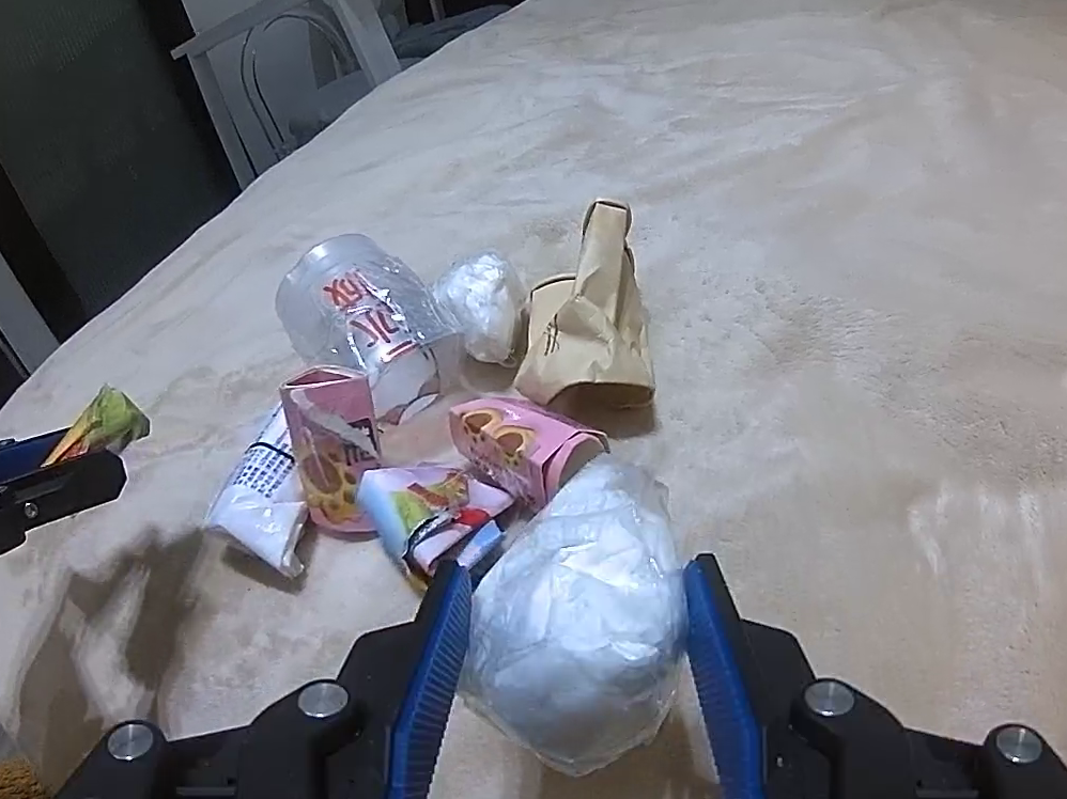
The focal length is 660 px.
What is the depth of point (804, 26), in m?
0.64
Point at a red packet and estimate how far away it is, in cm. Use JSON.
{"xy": [522, 447], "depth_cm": 21.6}
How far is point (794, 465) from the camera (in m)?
0.22
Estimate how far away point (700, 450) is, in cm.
24.3
